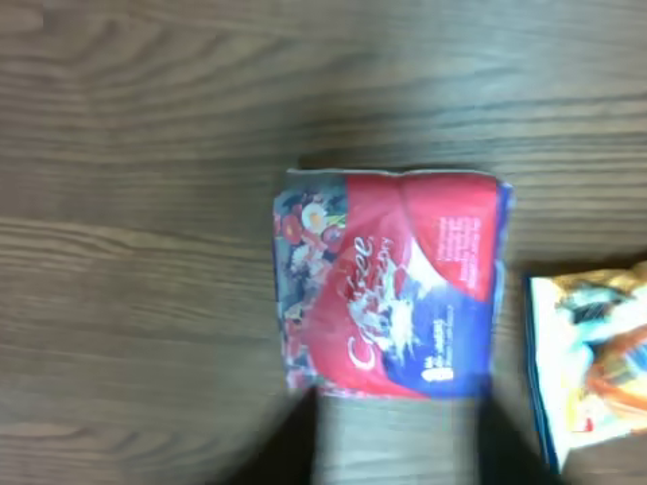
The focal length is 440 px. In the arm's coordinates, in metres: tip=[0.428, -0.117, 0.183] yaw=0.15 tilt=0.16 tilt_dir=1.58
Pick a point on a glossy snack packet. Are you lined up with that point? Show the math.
Glossy snack packet: pixel (390, 237)
Spot straight below the gripper: (382, 233)
Error right in the picture ≈ 0.004 m
Error up in the picture ≈ -0.002 m
Picture right, in the arm's axes = (cos(yaw), sin(yaw)) = (cos(0.15), sin(0.15)) = (0.989, 0.149)
Picture up, in the arm's axes = (-sin(yaw), cos(yaw)) = (-0.149, 0.989)
Move = error right × picture right + error up × picture up = 0.004 × (0.989, 0.149) + (-0.002) × (-0.149, 0.989) = (0.004, -0.001) m
New position = tip + move = (0.428, -0.117) + (0.004, -0.001) = (0.432, -0.118) m
Distance to move = √(0.004² + (-0.001)²) = 0.004 m
Lined up (within 0.02 m)? 0.004 < 0.02, so yes
